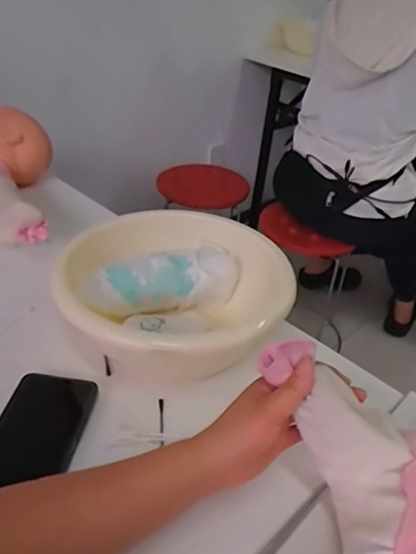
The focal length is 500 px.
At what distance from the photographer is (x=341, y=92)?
1.241m

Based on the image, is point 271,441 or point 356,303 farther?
point 356,303

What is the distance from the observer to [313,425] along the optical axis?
1.180 feet

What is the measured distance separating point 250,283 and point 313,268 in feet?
4.228

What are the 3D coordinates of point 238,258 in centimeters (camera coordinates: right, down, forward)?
(3.7, -2.1, 61.7)

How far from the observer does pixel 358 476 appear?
1.209 ft

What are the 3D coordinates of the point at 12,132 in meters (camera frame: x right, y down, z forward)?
(-0.299, -0.220, 0.789)

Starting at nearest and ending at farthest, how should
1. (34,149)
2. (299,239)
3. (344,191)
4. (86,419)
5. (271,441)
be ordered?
1. (271,441)
2. (86,419)
3. (34,149)
4. (344,191)
5. (299,239)

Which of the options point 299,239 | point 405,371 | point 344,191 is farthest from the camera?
point 405,371

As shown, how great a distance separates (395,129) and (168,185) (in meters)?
0.744

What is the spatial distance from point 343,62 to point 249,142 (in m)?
0.786

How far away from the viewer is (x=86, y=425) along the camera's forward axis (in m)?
0.460

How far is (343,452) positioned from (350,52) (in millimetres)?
1088

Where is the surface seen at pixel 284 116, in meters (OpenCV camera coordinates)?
(0.296, -0.611, 1.955)

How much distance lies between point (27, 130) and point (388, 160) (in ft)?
2.818

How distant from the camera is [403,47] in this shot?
1.140m

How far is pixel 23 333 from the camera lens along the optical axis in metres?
0.773

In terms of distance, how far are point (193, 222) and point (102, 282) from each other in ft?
0.470

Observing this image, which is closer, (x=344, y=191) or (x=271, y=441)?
(x=271, y=441)

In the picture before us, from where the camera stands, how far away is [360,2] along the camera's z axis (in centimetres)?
117.2

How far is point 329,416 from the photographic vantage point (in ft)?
1.156

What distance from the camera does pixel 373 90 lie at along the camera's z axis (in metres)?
1.211

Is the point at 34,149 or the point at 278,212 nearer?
the point at 34,149
